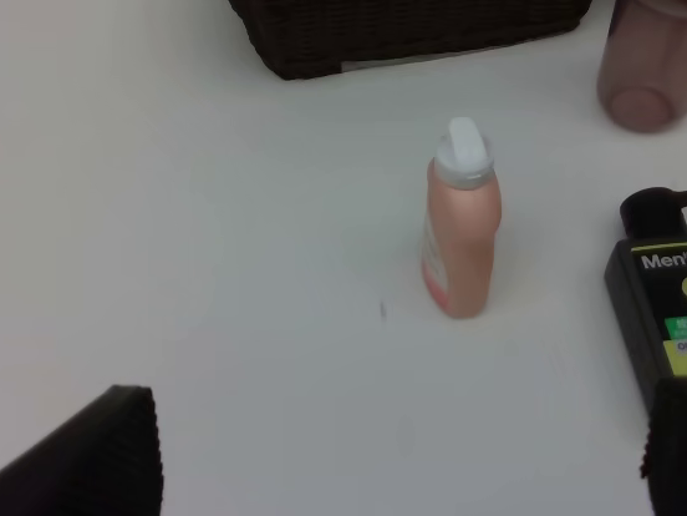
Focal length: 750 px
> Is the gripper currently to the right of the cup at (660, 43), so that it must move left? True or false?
False.
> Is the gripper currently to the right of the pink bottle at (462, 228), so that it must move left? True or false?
False.
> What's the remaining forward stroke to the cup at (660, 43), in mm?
336 mm.
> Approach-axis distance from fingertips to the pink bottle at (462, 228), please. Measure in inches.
9 in.
